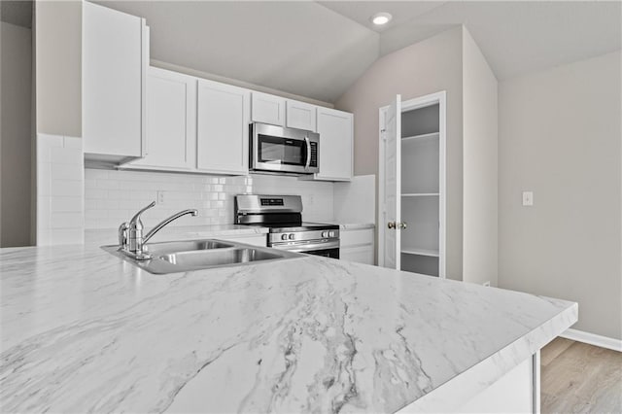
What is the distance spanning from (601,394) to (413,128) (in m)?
2.76

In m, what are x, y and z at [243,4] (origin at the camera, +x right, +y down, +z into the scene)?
(-0.52, -1.56, 2.79)

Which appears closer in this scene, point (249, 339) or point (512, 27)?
point (249, 339)

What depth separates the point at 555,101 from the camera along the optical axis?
9.80 ft

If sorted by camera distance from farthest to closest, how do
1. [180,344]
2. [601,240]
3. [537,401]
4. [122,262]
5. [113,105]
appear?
[601,240] → [113,105] → [122,262] → [537,401] → [180,344]

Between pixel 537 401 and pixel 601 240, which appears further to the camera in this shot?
pixel 601 240

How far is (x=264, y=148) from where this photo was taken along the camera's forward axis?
3.26 meters

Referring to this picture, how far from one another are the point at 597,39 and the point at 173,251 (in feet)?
10.7

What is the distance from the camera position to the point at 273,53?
131 inches

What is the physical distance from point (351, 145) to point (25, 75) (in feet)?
9.45

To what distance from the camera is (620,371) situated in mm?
2363

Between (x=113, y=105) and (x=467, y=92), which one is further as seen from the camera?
(x=467, y=92)

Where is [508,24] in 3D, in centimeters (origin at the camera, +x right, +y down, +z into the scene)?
(154, -142, 283)

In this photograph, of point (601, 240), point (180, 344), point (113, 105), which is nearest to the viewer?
point (180, 344)

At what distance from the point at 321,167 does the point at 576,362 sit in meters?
2.59

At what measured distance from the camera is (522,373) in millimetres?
751

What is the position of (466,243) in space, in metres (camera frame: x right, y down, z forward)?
(1.24, 0.29, 2.91)

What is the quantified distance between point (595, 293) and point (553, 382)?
96 centimetres

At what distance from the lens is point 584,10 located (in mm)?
2545

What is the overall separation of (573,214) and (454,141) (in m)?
1.09

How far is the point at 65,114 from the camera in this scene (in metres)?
2.02

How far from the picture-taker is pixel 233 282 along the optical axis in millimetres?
923

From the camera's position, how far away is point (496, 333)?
0.58m
